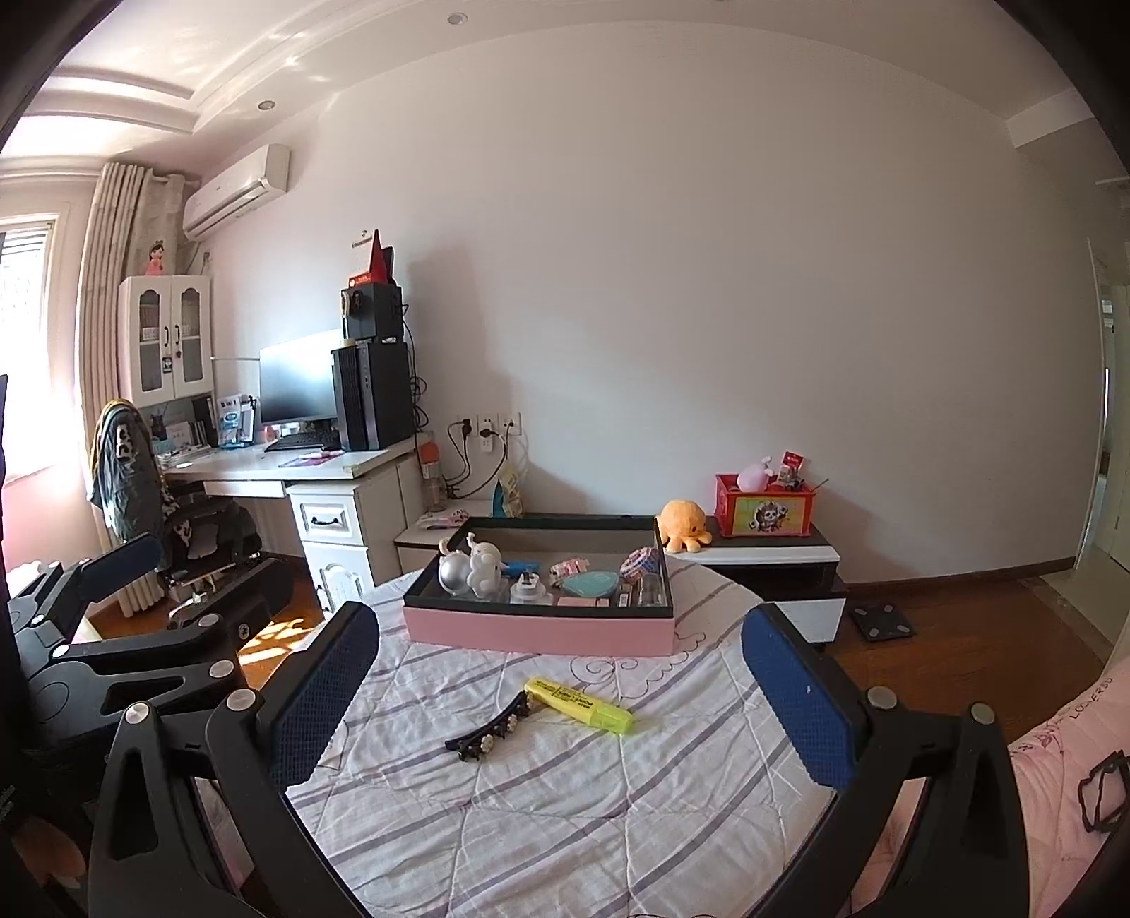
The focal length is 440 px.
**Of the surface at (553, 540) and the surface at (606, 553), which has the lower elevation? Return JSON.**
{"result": "surface at (606, 553)"}

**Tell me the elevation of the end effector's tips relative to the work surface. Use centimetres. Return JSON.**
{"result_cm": 21.3}

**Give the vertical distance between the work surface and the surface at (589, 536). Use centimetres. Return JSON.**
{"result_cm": 2.8}

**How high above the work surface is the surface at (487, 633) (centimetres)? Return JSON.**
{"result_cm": 1.8}

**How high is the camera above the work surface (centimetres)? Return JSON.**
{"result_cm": 28.6}

